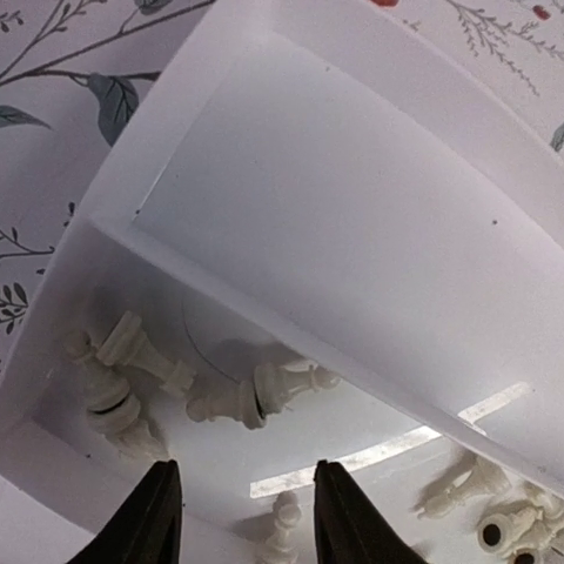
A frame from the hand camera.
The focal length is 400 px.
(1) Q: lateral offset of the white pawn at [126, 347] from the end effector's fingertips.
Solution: 3.4 cm to the left.
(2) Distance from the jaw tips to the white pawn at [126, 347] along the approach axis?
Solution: 2.6 cm.
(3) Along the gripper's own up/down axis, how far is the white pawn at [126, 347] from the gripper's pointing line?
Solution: 2.3 cm up.
